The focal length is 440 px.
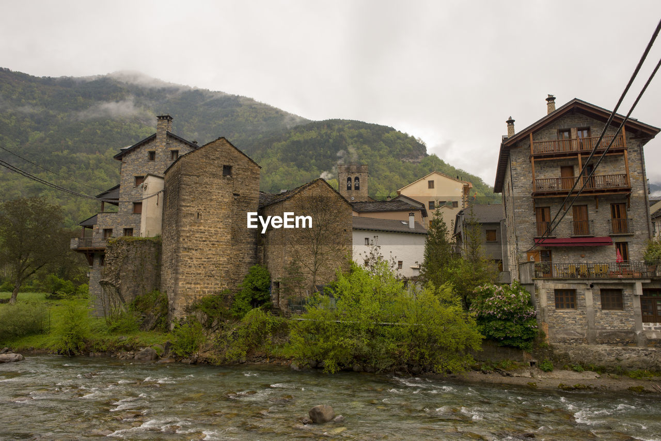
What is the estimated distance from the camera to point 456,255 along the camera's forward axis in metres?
32.0

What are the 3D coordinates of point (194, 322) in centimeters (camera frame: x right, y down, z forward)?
(-763, 574, 2494)

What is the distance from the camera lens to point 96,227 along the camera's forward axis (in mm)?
35312

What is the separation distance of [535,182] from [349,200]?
154 feet

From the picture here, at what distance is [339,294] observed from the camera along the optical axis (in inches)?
942

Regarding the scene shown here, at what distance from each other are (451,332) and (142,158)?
2827 centimetres

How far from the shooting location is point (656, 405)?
16641 mm

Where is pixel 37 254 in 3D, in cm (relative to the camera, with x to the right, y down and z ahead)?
(-2952, 341, 4466)

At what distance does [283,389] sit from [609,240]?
1854 centimetres

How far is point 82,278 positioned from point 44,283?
5400 millimetres

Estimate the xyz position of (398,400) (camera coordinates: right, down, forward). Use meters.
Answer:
(2.49, 6.61, 16.28)

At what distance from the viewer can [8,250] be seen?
1807 inches

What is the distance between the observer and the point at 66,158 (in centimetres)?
7469

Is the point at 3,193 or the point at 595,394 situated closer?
the point at 595,394

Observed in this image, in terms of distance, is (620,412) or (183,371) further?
(183,371)

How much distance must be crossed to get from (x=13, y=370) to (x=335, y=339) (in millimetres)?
14985

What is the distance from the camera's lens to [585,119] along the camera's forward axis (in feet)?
83.2

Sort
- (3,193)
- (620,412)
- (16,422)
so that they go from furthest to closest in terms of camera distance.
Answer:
(3,193) → (620,412) → (16,422)

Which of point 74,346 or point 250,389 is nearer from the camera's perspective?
point 250,389

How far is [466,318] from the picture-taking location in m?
21.9

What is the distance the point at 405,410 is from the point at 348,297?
25.8 ft

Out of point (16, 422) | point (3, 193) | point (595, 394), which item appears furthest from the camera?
point (3, 193)

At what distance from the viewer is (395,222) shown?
41625 mm
